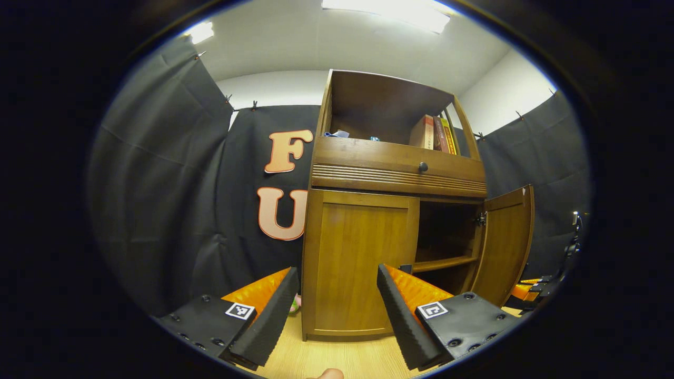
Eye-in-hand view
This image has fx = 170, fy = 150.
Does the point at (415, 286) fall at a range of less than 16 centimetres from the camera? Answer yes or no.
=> yes
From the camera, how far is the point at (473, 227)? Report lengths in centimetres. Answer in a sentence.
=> The point at (473, 227) is at a depth of 44.0 centimetres.
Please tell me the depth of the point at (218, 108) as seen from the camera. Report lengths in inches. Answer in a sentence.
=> The point at (218, 108) has a depth from the camera of 30.1 inches.
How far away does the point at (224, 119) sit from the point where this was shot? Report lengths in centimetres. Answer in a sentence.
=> Looking through the camera, the point at (224, 119) is about 86.7 centimetres away.
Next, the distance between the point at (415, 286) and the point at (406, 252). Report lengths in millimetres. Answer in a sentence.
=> The actual distance between the point at (415, 286) and the point at (406, 252) is close to 326 millimetres.
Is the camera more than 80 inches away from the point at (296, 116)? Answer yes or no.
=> no
